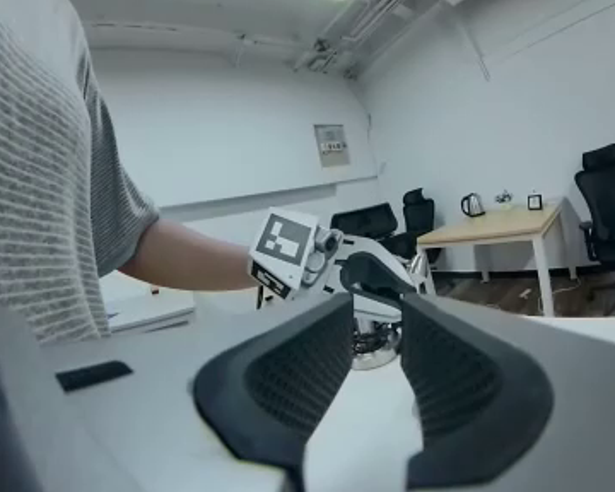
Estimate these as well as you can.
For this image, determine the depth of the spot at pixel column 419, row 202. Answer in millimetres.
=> approximately 2621 mm
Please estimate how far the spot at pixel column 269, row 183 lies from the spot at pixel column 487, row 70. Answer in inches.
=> approximately 99.0 in
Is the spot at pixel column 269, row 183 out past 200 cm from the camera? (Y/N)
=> Y
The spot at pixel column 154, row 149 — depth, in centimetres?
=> approximately 223.7 cm
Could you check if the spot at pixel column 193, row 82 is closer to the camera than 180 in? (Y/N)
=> Y
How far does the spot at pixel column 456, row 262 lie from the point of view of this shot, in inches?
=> approximately 103.2 in
